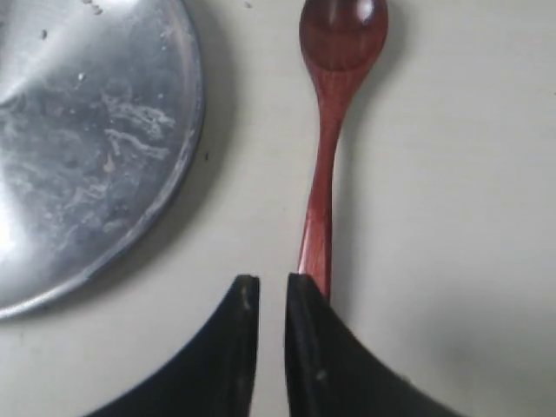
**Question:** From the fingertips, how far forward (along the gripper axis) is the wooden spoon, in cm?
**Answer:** around 11.0 cm

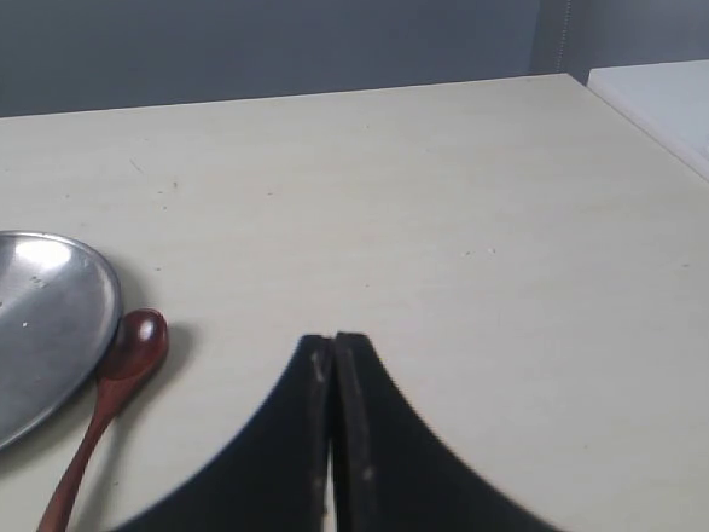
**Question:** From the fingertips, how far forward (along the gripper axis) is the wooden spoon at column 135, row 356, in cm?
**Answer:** around 19.0 cm

